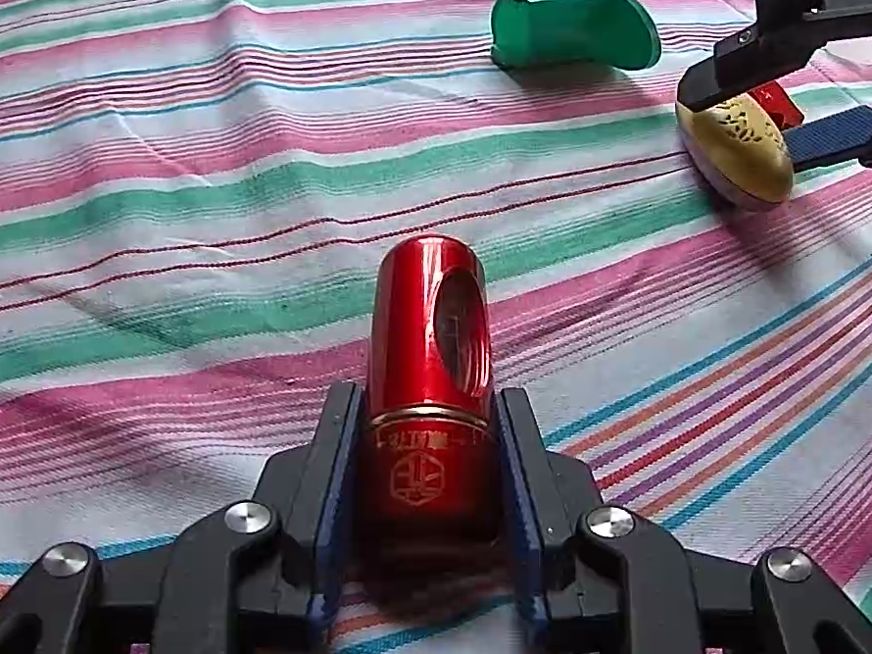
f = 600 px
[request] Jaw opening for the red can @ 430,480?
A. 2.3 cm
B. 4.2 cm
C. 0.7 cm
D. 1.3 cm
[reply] A.
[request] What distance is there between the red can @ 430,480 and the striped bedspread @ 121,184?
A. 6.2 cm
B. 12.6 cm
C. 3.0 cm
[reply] B.
